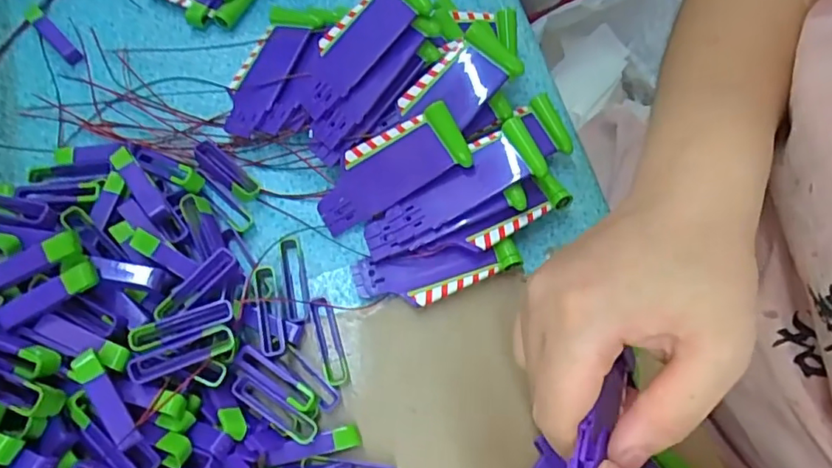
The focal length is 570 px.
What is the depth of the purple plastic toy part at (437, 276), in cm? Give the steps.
Endpoints: (355, 286), (521, 262)
Actual size ≈ 9.2 cm
Size in pixels = √((521 − 355)² + (286 − 262)²) = 168 px
Distance from the camera = focal length × actual size / size in pixels = 570 × 9.2 / 168 = 31.2 cm
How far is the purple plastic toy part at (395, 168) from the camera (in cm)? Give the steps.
Endpoints: (318, 206), (461, 131)
Actual size ≈ 8.9 cm
Size in pixels = √((461 − 318)² + (206 − 131)²) = 161 px
Distance from the camera = focal length × actual size / size in pixels = 570 × 8.9 / 161 = 31.5 cm
